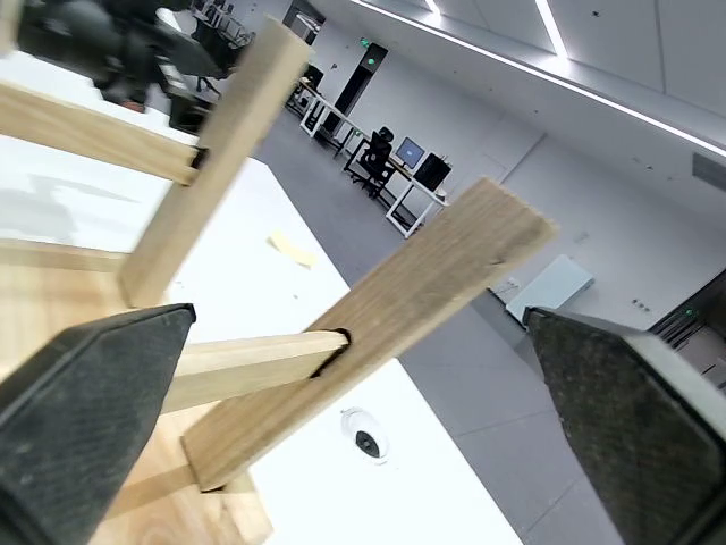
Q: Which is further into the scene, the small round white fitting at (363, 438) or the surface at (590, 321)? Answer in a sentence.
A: Measured from the camera, the farther of the small round white fitting at (363, 438) and the surface at (590, 321) is the small round white fitting at (363, 438).
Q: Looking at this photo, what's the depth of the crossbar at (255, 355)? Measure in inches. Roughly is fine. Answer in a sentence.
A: The depth of the crossbar at (255, 355) is 5 inches.
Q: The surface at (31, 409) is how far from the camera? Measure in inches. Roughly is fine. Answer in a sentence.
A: The camera is separated from the surface at (31, 409) by 2 inches.
